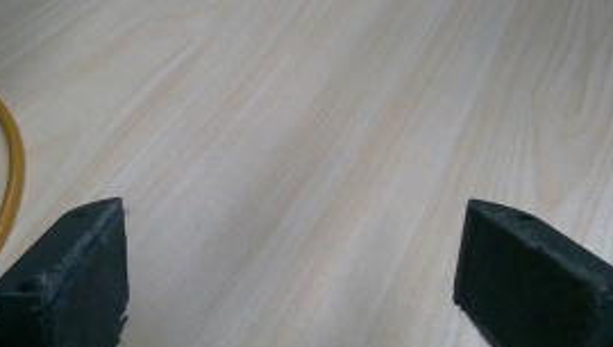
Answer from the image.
Q: Does pixel [212, 173] fall at a range of less than 0.098 meters from the camera?
A: No
Q: Distance between pixel [94, 100] and pixel [346, 100] please
A rough figure will do.
A: Approximately 0.10 meters
Q: Which of these is closer to the viewer: pixel [359, 178] or pixel [511, 280]?
A: Pixel [511, 280]
Q: what's the real distance pixel [212, 173] to pixel [511, 280]
A rough figure will do.
A: Approximately 0.12 meters
